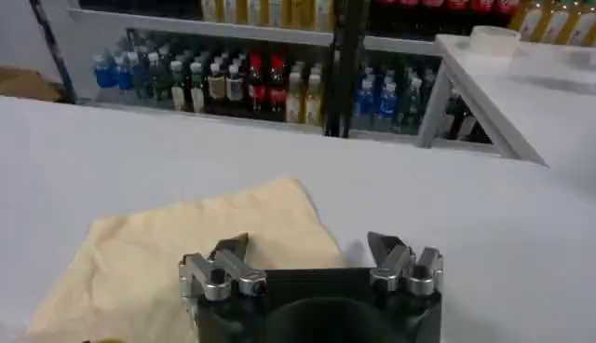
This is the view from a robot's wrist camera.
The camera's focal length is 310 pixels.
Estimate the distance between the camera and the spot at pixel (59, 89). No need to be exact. roughly 1841mm
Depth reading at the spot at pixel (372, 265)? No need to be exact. roughly 216mm
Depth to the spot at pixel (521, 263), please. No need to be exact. roughly 226mm
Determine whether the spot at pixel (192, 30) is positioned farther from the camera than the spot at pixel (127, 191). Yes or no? yes
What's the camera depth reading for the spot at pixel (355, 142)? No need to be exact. roughly 342mm
